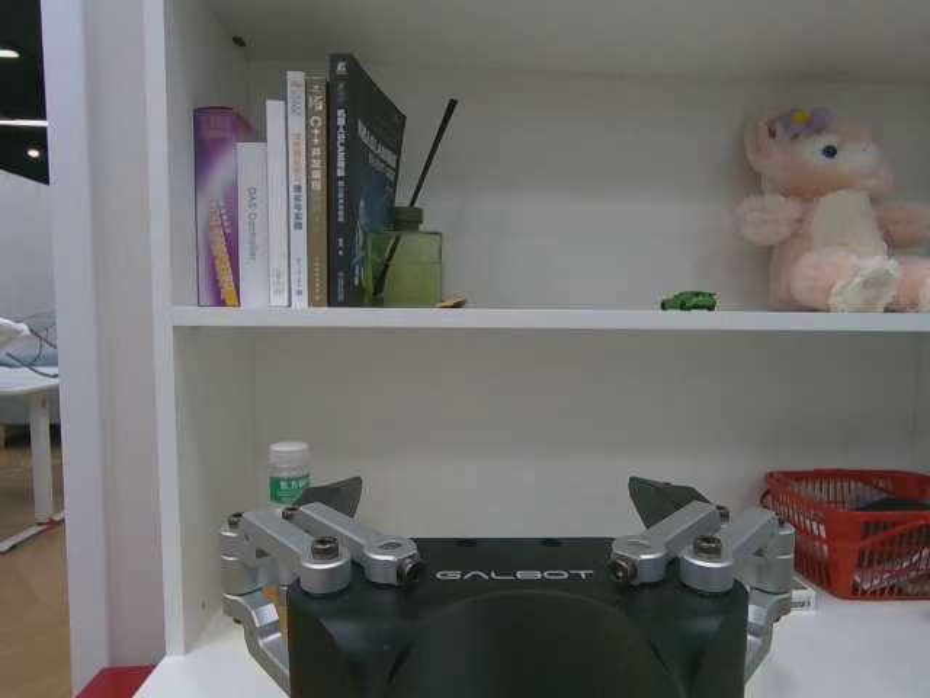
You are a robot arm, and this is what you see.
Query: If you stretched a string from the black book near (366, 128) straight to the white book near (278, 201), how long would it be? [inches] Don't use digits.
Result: five inches
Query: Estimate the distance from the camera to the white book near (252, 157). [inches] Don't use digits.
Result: twenty-three inches
